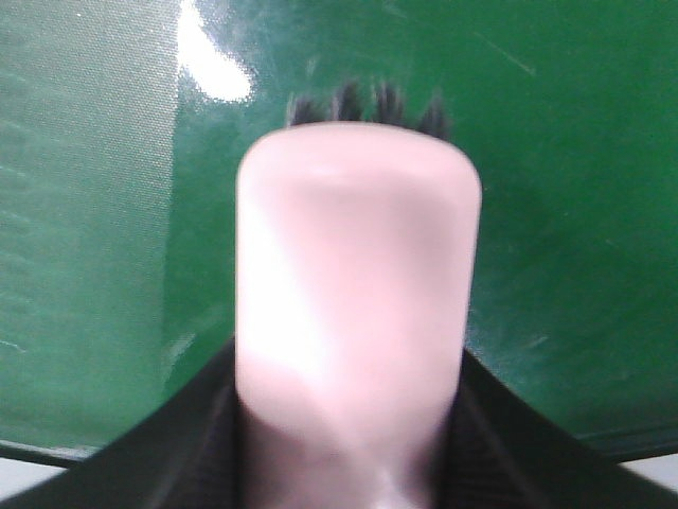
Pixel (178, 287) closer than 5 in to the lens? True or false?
False

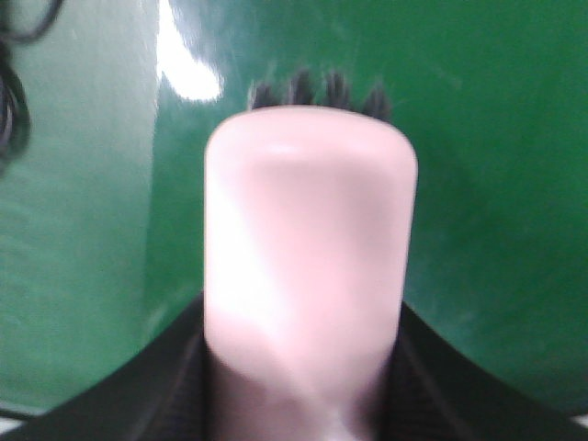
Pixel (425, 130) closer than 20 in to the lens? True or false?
True

